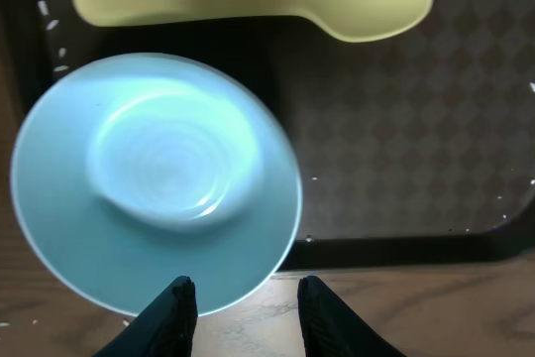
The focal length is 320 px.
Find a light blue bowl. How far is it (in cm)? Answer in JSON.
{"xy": [104, 243], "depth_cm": 16.8}
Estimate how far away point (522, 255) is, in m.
0.191
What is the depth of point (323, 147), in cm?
17.7
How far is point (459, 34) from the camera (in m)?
0.159
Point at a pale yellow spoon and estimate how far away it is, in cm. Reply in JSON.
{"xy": [357, 20], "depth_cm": 14.8}
